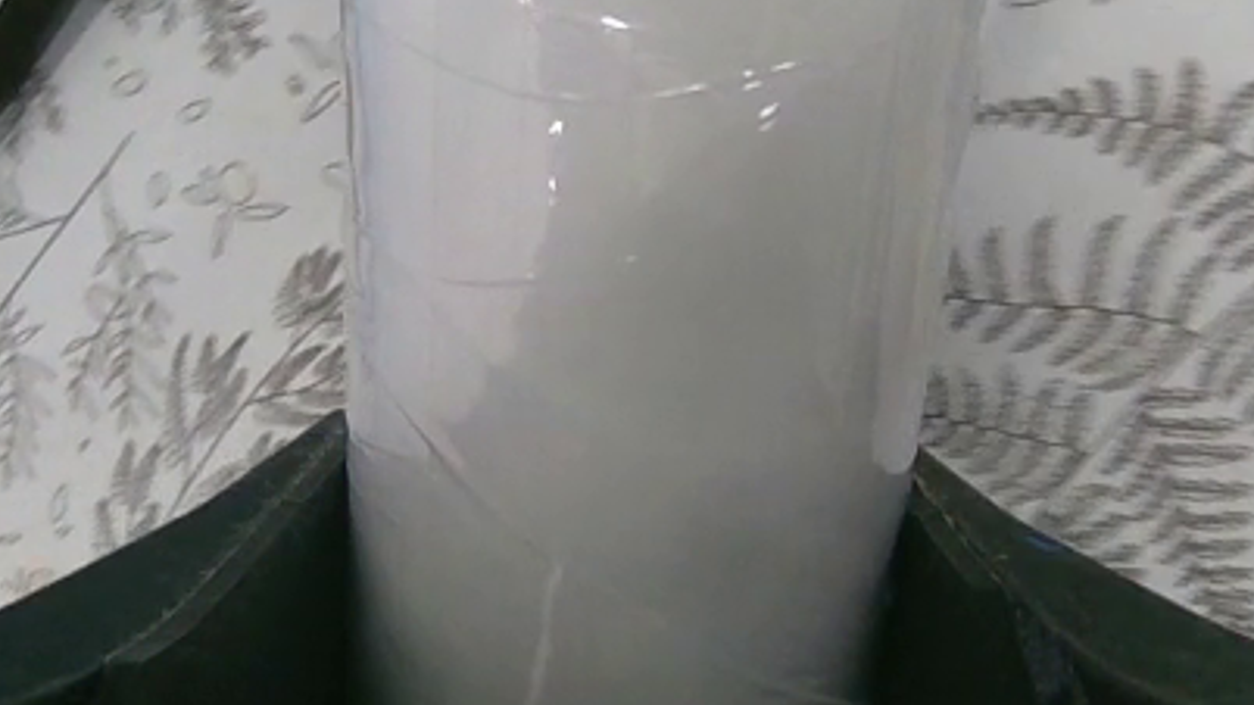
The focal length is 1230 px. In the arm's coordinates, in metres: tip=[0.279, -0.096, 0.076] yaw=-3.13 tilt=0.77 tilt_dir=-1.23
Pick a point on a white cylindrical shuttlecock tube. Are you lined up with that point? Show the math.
White cylindrical shuttlecock tube: pixel (650, 154)
Spot straight below the gripper: (613, 440)
Offset right in the image ≈ 0.019 m
Offset up in the image ≈ 0.037 m
Image right, in the arm's axes = (cos(yaw), sin(yaw)) = (cos(-3.13), sin(-3.13)) = (-1.000, -0.012)
Image up, in the arm's axes = (-sin(yaw), cos(yaw)) = (0.012, -1.000)
Move = offset right × image right + offset up × image up = 0.019 × (-1.000, -0.012) + 0.037 × (0.012, -1.000) = (-0.019, -0.037) m
Target = tip + move = (0.279, -0.096) + (-0.019, -0.037) = (0.260, -0.133) m
Distance to move = √((-0.019)² + (-0.037)²) = 0.042 m
Lined up (within 0.02 m)? 0.042 ≥ 0.02, so no
